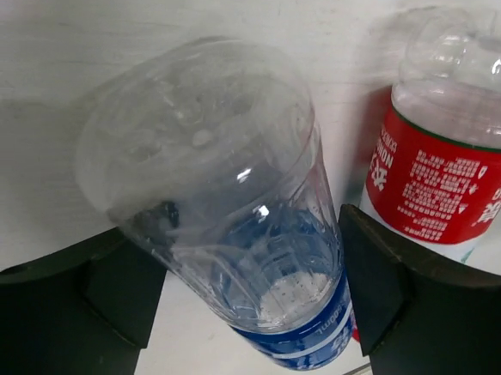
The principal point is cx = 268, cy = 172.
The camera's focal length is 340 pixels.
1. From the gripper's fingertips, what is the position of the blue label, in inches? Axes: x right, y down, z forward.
(0.9, 2.4, 0.0)
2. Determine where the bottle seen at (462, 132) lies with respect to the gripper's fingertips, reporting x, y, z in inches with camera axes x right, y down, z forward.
(3.1, -1.3, -0.9)
